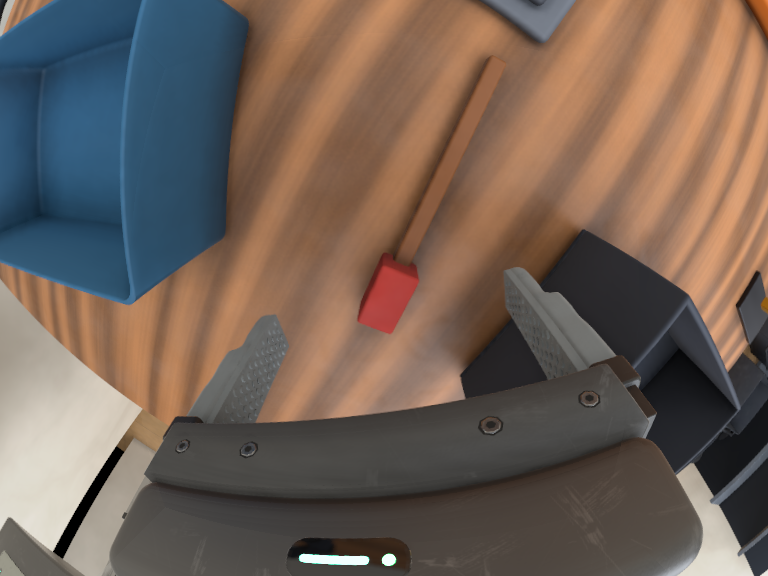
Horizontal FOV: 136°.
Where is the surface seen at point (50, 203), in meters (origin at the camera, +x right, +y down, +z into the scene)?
(-0.292, -0.074, 0.169)

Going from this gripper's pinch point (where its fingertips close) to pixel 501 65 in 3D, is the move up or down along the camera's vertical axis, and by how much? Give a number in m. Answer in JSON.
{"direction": "up", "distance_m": 0.124}

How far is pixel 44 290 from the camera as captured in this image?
210 mm

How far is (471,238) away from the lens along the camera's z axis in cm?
18.3

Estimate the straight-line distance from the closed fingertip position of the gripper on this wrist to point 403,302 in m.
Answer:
0.02

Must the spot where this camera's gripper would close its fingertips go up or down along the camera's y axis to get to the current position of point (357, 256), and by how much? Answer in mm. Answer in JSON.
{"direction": "up", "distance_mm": 29}

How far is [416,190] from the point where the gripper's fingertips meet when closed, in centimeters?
6.9

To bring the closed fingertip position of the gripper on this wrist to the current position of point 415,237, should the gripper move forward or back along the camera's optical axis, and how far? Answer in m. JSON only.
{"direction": "forward", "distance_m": 0.020}

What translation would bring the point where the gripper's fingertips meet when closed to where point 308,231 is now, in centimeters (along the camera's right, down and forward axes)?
(-4.7, -4.4, 3.2)

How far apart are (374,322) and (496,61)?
0.514 feet

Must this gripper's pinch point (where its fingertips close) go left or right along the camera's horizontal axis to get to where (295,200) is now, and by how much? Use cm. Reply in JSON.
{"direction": "left", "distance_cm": 5.3}

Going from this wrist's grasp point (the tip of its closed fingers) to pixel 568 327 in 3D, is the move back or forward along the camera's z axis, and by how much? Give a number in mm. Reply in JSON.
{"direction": "back", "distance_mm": 61}

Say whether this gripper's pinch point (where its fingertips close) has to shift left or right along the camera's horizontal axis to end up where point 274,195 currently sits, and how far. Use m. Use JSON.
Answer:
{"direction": "left", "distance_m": 0.066}

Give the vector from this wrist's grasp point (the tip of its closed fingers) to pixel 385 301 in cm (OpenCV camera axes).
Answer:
(-0.2, -0.4, 2.3)

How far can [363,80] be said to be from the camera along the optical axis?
147 millimetres

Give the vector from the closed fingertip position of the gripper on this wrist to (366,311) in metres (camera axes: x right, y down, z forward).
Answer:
(-0.012, 0.002, 0.026)

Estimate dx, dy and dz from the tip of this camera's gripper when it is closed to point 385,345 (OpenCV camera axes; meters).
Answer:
(-0.002, 0.028, 0.064)

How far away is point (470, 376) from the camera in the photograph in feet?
0.67
